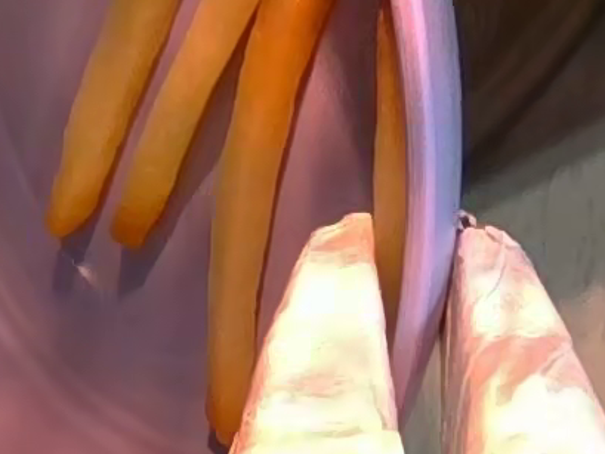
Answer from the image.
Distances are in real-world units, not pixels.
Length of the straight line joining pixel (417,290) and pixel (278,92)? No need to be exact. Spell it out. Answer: Fifty-one millimetres
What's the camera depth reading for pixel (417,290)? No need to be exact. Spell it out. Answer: One hundred nine millimetres
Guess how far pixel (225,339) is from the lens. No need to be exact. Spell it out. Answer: One hundred sixty-two millimetres
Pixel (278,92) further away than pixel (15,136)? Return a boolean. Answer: False
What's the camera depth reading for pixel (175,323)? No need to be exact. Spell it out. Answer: One hundred eighty-eight millimetres
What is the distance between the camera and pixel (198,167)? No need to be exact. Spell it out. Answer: One hundred seventy-five millimetres
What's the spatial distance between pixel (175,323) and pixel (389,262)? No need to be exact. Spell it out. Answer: Eighty-four millimetres
